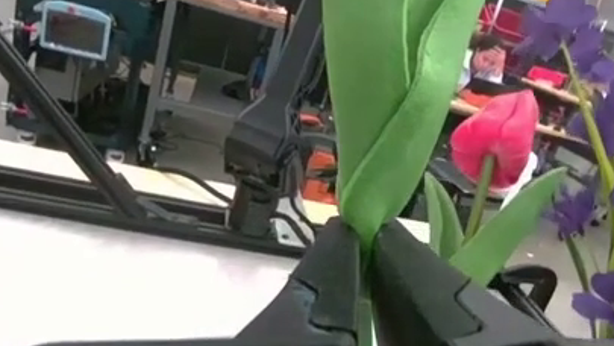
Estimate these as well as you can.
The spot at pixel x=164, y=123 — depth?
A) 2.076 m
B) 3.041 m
B

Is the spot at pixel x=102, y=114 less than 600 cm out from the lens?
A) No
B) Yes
B

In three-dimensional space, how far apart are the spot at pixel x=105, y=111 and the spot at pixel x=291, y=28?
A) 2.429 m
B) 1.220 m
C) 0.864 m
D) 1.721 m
A

